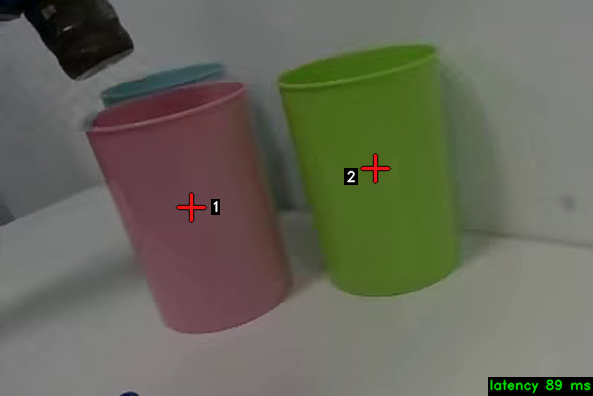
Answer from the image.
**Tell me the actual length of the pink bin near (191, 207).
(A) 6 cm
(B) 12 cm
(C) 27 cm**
(C) 27 cm

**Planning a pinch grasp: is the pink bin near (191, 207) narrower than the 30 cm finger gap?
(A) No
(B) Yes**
(B) Yes

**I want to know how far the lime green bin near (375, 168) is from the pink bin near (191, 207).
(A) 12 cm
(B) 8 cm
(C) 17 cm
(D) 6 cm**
(C) 17 cm

